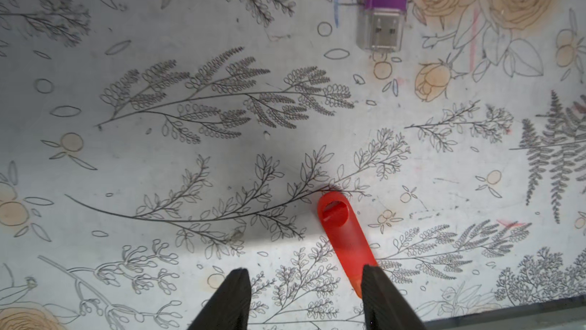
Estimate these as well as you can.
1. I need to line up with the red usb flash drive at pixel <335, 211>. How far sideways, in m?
Roughly 0.016 metres to the right for the red usb flash drive at pixel <335, 211>.
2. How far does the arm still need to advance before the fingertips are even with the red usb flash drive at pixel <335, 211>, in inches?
1.1 inches in the pointing direction.
